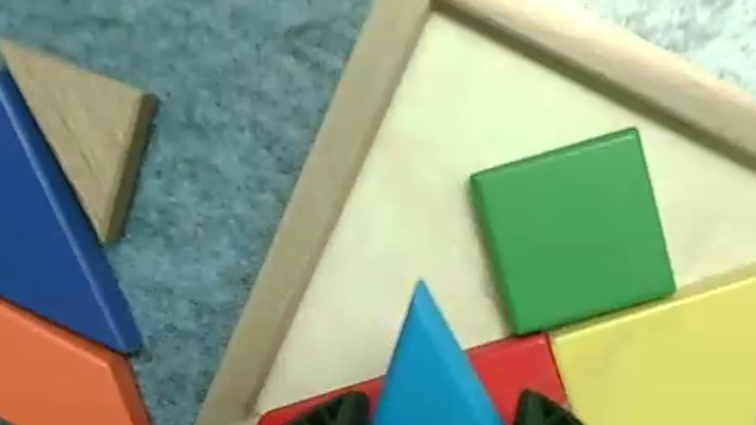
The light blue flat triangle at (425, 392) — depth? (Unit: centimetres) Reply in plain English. Along the camera's viewing axis, the light blue flat triangle at (425, 392) is 11.1 cm out.
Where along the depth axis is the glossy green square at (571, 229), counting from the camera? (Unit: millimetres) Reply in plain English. The camera sees the glossy green square at (571, 229) at a depth of 142 mm.
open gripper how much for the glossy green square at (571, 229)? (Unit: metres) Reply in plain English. The true width of the glossy green square at (571, 229) is 0.035 m.
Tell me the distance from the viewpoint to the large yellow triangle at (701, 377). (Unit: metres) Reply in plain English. Relative to the camera, the large yellow triangle at (701, 377) sits at a depth of 0.149 m.
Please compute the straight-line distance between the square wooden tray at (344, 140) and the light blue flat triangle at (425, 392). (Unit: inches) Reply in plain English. The distance separating the square wooden tray at (344, 140) and the light blue flat triangle at (425, 392) is roughly 2.4 in.
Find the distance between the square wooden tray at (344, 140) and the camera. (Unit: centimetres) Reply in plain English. Relative to the camera, the square wooden tray at (344, 140) sits at a depth of 14.5 cm.
